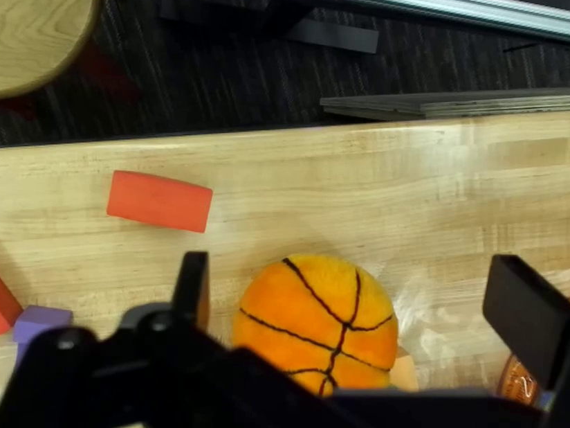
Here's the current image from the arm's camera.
measured depth of pixel column 392, row 80 ... 1.46 m.
depth of pixel column 258, row 59 ... 1.38 m.
range to pixel column 385, row 341 ... 0.40 m.
camera range to pixel column 254, row 48 ... 1.37 m.
distance to pixel column 279, row 363 minus distance to pixel column 559, row 410 ... 0.30 m.
pixel column 296, row 39 camera distance ... 1.37 m.
